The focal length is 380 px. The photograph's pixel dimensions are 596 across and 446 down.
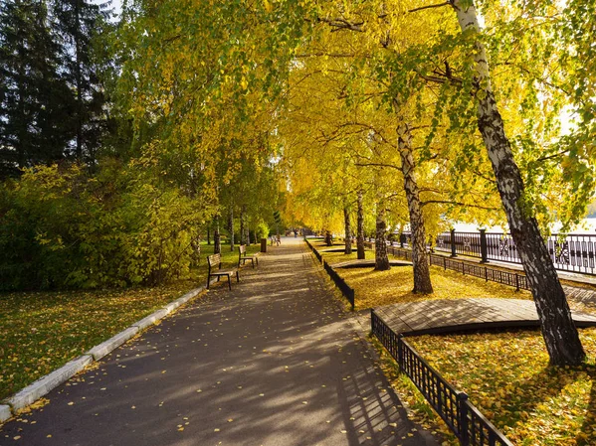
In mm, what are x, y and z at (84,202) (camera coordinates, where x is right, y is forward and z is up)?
(-6967, 12384, 681)

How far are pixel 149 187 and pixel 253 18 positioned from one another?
9.12 meters

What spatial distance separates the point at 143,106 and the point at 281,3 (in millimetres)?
3050

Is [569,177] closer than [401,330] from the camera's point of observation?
Yes

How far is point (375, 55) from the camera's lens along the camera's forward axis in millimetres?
5686

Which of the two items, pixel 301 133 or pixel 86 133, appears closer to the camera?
pixel 301 133

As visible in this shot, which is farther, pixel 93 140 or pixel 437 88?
pixel 93 140

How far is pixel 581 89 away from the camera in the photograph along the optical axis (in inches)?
115

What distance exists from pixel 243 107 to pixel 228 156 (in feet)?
12.1

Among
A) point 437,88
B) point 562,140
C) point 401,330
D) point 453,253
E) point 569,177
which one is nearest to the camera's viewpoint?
point 569,177

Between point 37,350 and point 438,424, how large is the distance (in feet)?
19.7

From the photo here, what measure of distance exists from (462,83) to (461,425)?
3.81 m

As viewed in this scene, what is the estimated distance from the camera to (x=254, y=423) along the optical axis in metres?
3.73

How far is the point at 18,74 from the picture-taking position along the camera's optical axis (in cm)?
2335

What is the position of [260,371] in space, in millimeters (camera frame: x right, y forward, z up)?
(-515, 5173, -2018)

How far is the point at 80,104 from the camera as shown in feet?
73.1

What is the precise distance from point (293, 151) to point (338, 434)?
8.76 meters

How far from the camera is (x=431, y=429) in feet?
11.6

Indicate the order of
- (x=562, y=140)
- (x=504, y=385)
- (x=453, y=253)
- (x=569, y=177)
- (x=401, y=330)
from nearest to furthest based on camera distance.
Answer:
(x=569, y=177), (x=562, y=140), (x=504, y=385), (x=401, y=330), (x=453, y=253)

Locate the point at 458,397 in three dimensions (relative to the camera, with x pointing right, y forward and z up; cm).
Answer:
(128, 304, -140)

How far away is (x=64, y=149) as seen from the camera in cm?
2318

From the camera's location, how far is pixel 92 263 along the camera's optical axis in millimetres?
12032

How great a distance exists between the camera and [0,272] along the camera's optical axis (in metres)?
12.3
